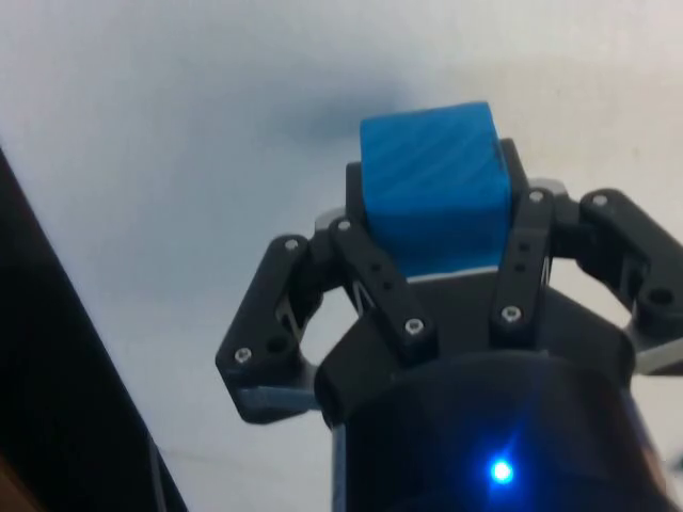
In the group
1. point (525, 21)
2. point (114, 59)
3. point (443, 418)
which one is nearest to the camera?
point (443, 418)

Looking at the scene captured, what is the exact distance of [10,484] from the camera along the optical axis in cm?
73.3

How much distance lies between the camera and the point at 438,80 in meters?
0.302

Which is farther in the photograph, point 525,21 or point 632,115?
point 632,115

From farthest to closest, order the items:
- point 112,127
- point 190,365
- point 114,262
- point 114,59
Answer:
point 190,365
point 114,262
point 112,127
point 114,59

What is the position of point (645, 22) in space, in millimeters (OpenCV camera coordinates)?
(128, -104, 279)

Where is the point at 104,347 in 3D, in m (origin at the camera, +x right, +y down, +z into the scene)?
(-0.172, 0.057, 0.470)

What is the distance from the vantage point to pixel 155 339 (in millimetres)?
459

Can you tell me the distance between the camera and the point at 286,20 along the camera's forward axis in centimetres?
28.4

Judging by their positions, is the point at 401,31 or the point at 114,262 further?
the point at 114,262

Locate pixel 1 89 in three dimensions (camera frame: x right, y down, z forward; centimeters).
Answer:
(-16.5, -8.6, 31.6)

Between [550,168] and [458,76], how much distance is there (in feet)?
0.243

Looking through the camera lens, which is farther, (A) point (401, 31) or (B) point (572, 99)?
(B) point (572, 99)

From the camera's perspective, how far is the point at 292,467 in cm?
59.0

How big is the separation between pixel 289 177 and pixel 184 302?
0.131 metres

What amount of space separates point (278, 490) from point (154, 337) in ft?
0.802

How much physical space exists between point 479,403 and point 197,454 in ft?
1.683

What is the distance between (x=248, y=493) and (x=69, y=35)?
46.9cm

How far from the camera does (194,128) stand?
0.327m

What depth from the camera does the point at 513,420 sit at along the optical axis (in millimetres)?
108

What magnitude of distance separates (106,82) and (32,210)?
0.106m

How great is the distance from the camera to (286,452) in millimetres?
571

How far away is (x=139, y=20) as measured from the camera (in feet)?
0.942
